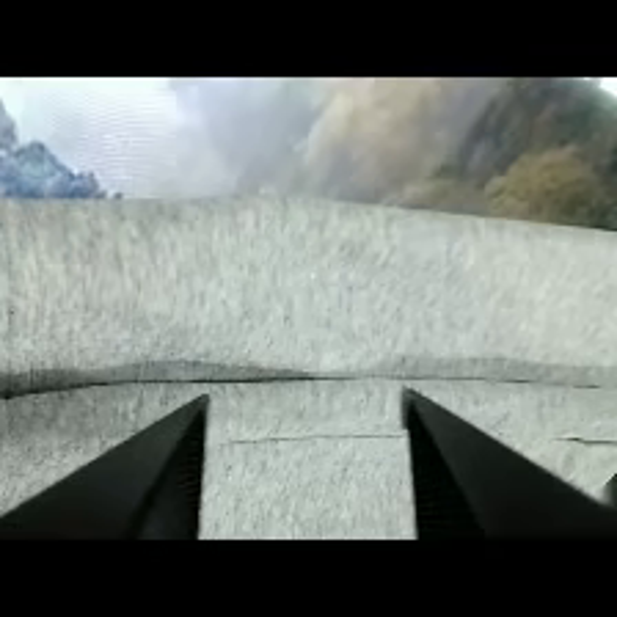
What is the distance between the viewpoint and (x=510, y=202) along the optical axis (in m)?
0.230

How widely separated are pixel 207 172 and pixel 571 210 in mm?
143

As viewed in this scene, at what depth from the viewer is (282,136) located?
0.599ft

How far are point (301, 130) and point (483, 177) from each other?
7.1 centimetres

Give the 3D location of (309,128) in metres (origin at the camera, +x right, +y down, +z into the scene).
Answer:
(0.006, -0.053, 0.185)

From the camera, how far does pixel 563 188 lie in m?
0.238

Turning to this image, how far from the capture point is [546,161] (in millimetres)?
228

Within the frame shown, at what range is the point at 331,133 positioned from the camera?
18.9 cm

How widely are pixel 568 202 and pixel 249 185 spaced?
0.127 m

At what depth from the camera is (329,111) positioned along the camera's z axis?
0.608 ft

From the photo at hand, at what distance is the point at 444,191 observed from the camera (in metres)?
0.215

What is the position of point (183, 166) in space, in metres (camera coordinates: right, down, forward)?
(-0.028, -0.040, 0.175)

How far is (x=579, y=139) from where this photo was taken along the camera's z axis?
0.230 m

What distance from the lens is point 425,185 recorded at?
0.211 m

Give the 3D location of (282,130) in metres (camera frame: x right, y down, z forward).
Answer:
(-0.002, -0.052, 0.182)
